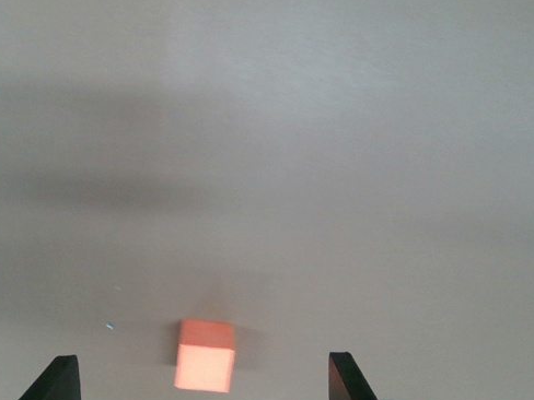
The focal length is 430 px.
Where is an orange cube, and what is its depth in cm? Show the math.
Position in the image: (206, 344)
Edge pixels: (202, 389), (209, 321)
Span in the image = sqrt((209 - 202)**2 + (389 - 321)**2) = 68 px
Actual span ~ 8.1 cm
Depth = focal length * actual span / span in the image = 430 * 8.1 / 68 = 51.2 cm
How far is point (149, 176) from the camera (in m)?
0.490
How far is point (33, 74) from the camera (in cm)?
45.2
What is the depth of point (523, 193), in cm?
51.9
